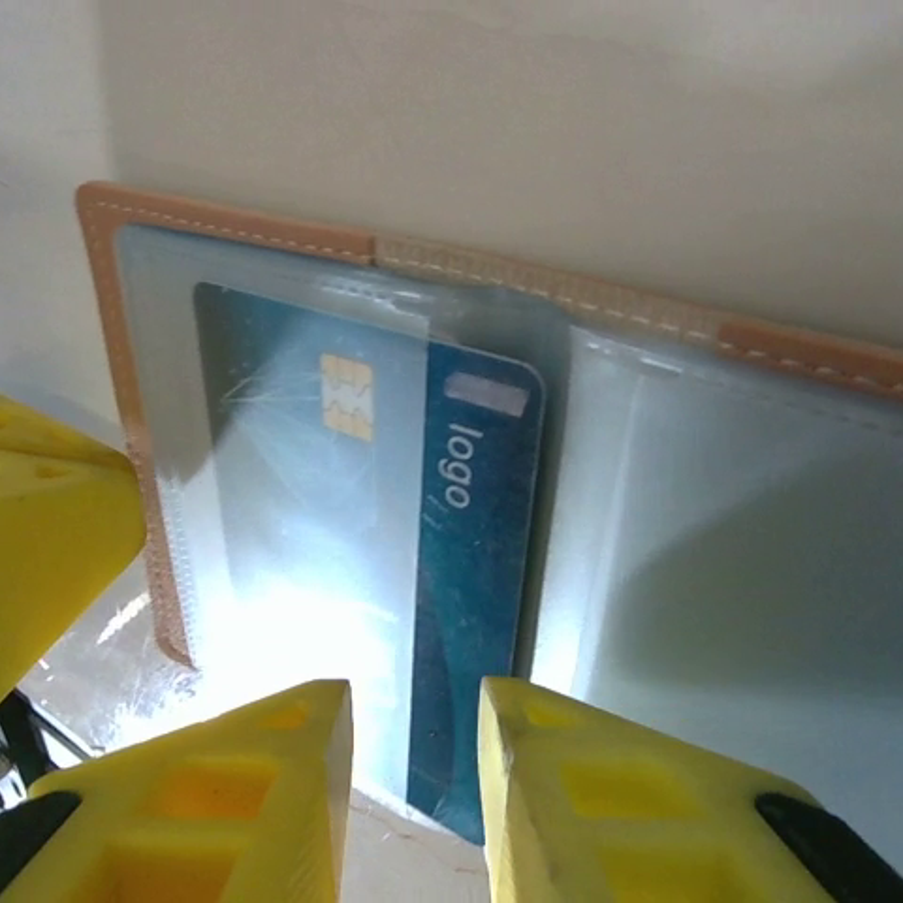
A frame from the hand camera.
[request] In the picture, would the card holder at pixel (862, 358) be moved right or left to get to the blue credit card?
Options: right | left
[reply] left
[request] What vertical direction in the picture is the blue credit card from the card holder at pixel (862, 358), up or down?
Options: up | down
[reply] down
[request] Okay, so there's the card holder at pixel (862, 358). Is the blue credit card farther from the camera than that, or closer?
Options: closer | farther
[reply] farther
